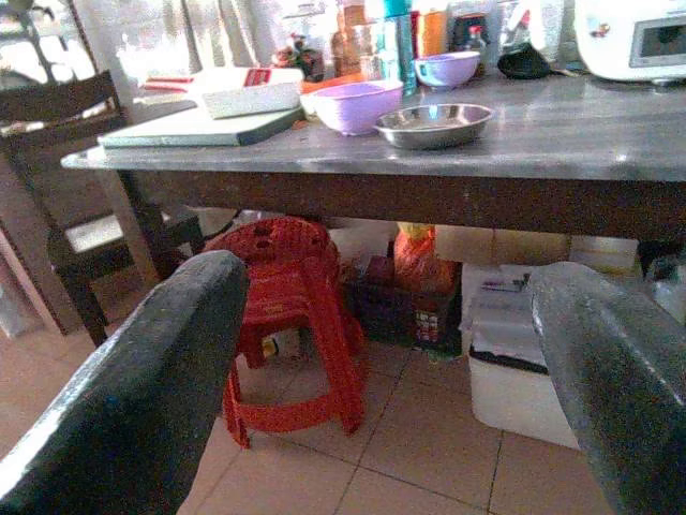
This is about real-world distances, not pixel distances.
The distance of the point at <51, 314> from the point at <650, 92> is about 1750 mm.
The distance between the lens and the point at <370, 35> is 814 mm.
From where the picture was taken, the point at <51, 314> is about 1485 mm away.
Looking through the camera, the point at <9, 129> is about 1246 mm away.
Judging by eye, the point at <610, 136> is 472 mm from the camera.
